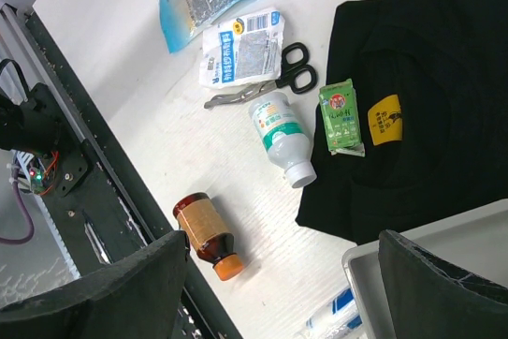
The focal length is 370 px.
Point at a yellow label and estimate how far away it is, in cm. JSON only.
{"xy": [385, 112], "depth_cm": 33.6}
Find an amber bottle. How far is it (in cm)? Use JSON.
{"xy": [210, 239], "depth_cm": 38.8}
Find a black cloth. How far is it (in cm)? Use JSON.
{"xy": [481, 56], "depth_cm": 32.1}
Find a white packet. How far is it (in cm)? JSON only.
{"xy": [240, 47], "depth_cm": 43.2}
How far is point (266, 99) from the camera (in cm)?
38.6
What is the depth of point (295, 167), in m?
0.369
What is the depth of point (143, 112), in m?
0.500
